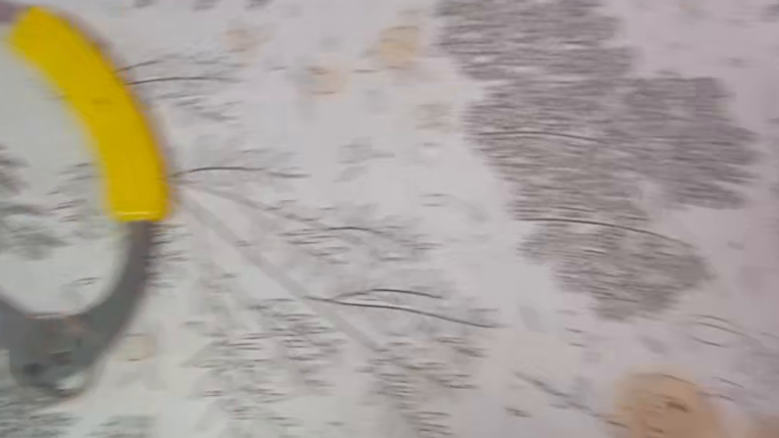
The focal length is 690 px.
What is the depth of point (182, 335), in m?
0.197
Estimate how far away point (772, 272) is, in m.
0.213
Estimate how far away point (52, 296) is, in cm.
19.9
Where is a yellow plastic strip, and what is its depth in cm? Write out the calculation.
Location: (44, 35)
Opposite edges: (32, 7), (161, 218)
Size in the image = √((161 - 32)² + (218 - 7)²) = 247 px
Physical size ≈ 8.1 cm
Depth = focal length × physical size / size in the image = 690 × 8.1 / 247 = 22.6 cm
